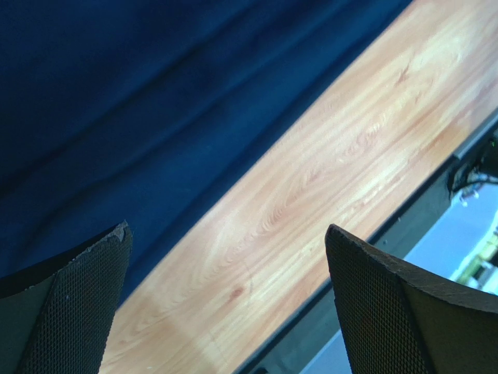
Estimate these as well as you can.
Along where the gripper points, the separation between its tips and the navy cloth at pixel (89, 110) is 5.2 centimetres.
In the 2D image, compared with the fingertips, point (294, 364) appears lower.
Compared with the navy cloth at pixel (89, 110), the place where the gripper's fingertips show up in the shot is lower.
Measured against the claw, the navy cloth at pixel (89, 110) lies left.
